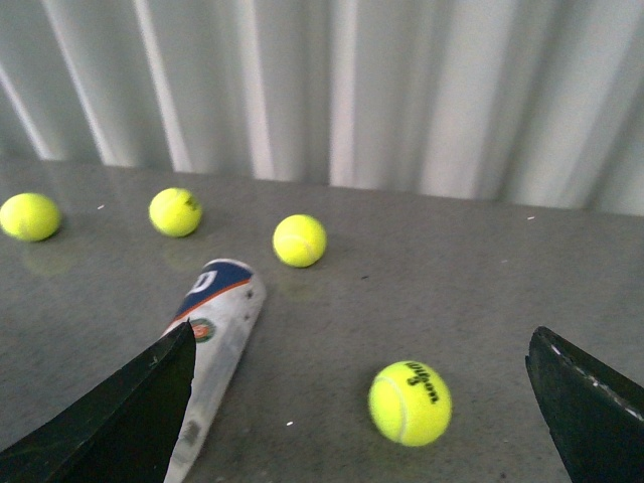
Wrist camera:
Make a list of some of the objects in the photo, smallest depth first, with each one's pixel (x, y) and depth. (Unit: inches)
yellow tennis ball: [411, 404]; 12.2 in
yellow tennis ball: [299, 240]; 19.4 in
yellow tennis ball: [24, 216]; 21.0 in
yellow tennis ball: [174, 211]; 21.3 in
gray curtain: [539, 102]; 23.3 in

